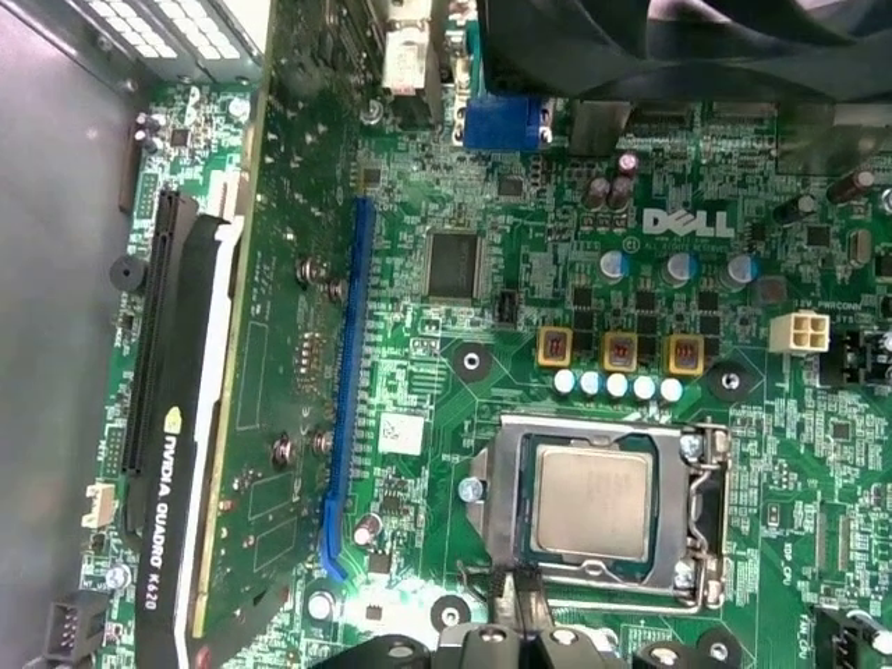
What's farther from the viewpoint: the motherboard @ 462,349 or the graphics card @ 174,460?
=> the motherboard
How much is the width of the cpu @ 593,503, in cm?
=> around 3.2 cm
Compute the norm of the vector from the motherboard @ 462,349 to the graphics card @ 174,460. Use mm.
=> around 89 mm
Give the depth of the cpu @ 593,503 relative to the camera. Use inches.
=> around 6.1 in
